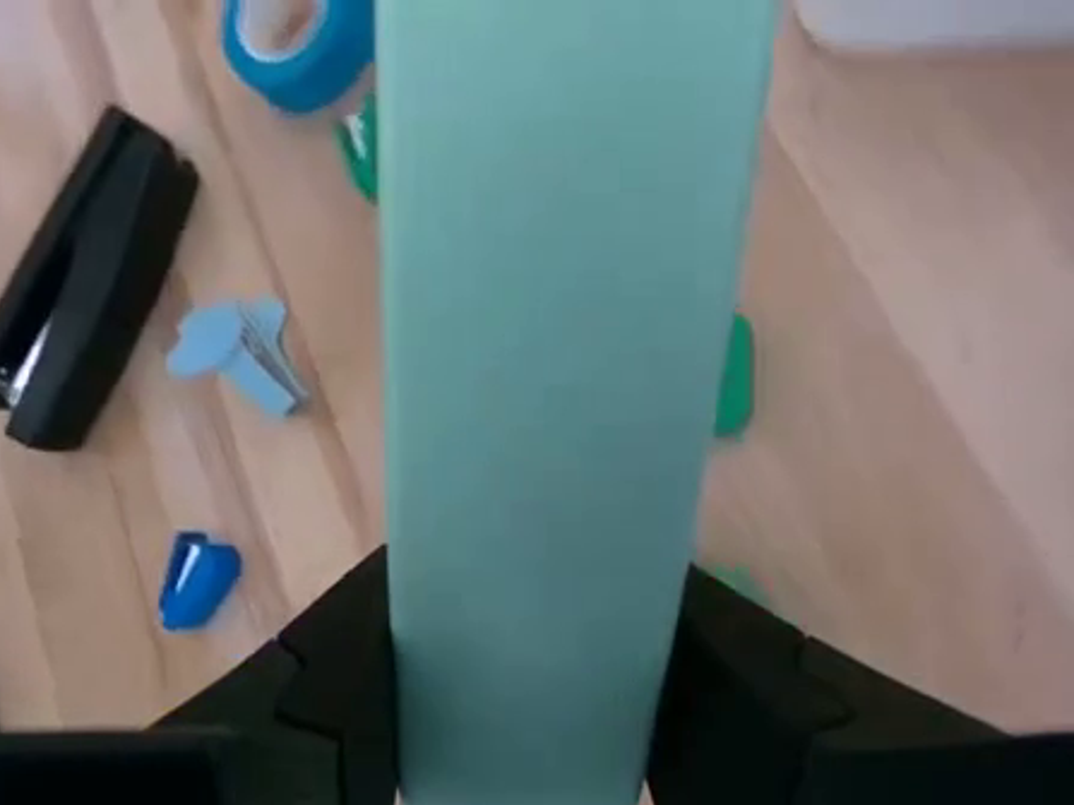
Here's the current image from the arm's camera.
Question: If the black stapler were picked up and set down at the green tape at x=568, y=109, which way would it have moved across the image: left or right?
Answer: right

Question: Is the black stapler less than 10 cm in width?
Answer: yep

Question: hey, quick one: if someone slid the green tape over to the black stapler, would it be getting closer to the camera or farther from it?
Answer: farther

